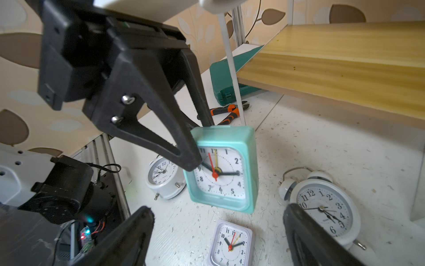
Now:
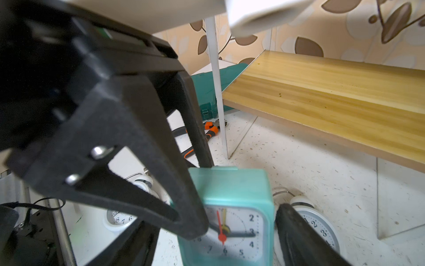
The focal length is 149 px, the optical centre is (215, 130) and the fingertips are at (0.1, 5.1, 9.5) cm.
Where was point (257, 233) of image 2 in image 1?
[242, 174]
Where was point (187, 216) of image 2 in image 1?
[184, 149]
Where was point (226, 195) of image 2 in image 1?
[214, 139]
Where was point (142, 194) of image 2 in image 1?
[157, 137]
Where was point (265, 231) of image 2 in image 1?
[242, 169]
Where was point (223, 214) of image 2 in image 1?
[215, 158]
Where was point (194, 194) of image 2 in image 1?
[189, 135]
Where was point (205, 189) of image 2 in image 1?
[200, 137]
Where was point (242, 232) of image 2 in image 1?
[230, 172]
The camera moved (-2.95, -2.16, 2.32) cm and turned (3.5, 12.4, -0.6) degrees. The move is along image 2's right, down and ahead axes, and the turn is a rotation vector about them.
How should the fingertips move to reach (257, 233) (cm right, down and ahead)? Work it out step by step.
Match in image 1: (242, 174)
Lens distortion: small
Corrected for the turn = (242, 174) rotated by (-3.5, -12.4, 0.6) degrees = (209, 183)
Disparity in y = 183 - 233 = -50 px
Pixels from centre = 183 - 130 = 53 px
Depth = (focal length × move down - pixels from centre × move ahead) / disparity = (149 × (-2.16) - 53 × 2.32) / (-50) = (-321.84 - 122.96) / (-50) = -444.8 / (-50) = 8.9 cm
Right of the camera ≈ 2.5 cm
Down from the camera ≈ 5.8 cm
From the fingertips = (right, down, depth) - fingertips = (2.5, 5.8, 8.9) - (0.1, 5.1, 9.5) = (2.4, 0.7, -0.6) cm
If I closed now, would that point be between the fingertips? maybe
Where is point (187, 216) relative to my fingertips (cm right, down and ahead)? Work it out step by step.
Match in image 1: (184, 149)
Lens distortion: small
Corrected for the turn = (184, 149) rotated by (-3.5, -12.4, 0.6) degrees = (147, 160)
Disparity in y = 160 - 216 = -56 px
Pixels from centre = 160 - 130 = 30 px
Depth = (focal length × move down - pixels from centre × move ahead) / disparity = (149 × (-2.16) - 30 × 2.32) / (-56) = (-321.84 - 69.6) / (-56) = -391.44 / (-56) = 7.0 cm
Right of the camera ≈ -1.3 cm
Down from the camera ≈ 3.8 cm
From the fingertips = (right, down, depth) - fingertips = (-1.3, 3.8, 7.0) - (0.1, 5.1, 9.5) = (-1.4, -1.3, -2.5) cm
If I closed now, would that point be between the fingertips? no
